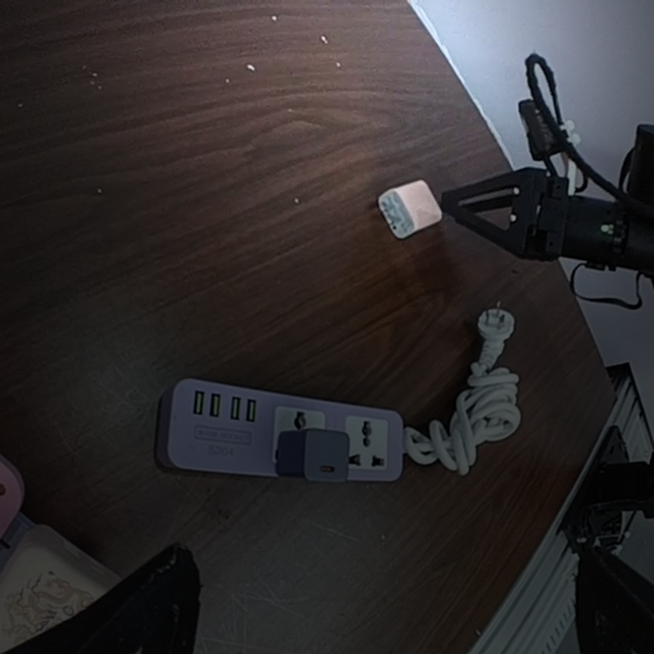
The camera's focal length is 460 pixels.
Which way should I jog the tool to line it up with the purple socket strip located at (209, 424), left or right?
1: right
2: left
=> 2
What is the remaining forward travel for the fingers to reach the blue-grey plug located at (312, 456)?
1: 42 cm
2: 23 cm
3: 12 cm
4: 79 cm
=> 3
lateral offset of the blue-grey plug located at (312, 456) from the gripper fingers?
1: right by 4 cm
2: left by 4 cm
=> 2
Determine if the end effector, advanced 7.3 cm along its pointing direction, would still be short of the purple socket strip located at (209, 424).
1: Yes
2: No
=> 1
